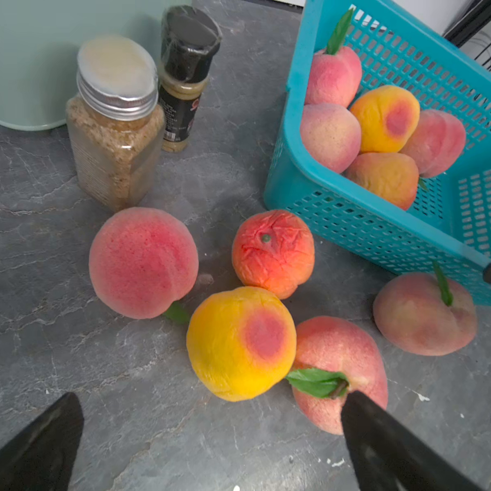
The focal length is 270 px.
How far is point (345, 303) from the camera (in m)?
0.292
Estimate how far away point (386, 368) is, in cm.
28.4
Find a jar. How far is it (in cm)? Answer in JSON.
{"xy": [113, 113], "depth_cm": 14.8}
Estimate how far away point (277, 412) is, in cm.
23.5
